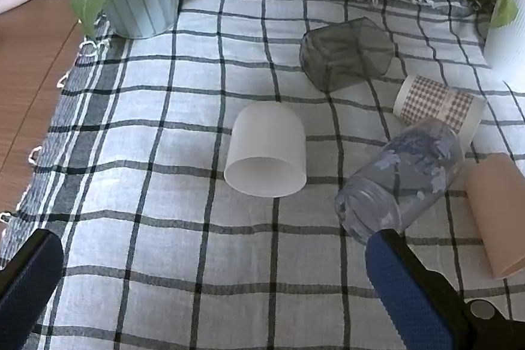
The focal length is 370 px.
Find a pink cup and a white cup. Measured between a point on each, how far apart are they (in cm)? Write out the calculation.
Pink cup: at (510, 215), depth ≈ 23.7 cm
White cup: at (267, 149), depth ≈ 28.3 cm
Offset across the image ≈ 22.4 cm
Depth offset = 28.3 − 23.7 = 4.6 cm
Distance = √(offset across the image² + depth offset²) = √(22.4² + 4.6²) = 22.9 cm
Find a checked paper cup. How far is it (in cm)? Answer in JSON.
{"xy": [438, 104], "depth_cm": 32.1}
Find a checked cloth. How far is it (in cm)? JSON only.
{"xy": [195, 290], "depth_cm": 27.5}
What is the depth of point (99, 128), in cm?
38.2
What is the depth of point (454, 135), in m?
0.281
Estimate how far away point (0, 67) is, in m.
0.467
